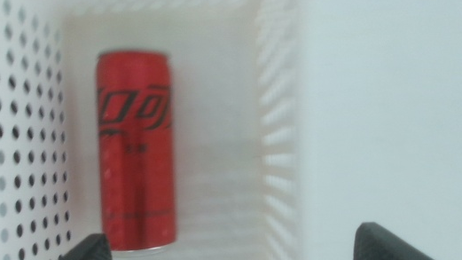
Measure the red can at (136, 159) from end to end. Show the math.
Real size ≈ 12.9 cm
Endpoints: (132, 50), (140, 249)
Size in the image = √((140 - 132)² + (249 - 50)²) = 199 px
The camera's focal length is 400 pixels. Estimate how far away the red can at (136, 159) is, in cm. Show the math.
Depth = focal length × real size / size in the image = 400 × 12.9 / 199 = 25.9 cm
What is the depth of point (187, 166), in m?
0.31
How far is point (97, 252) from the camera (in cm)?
10.5
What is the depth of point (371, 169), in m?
0.34
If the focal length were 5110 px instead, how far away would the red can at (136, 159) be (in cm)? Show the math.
Depth = focal length × real size / size in the image = 5110 × 12.9 / 199 = 331.3 cm
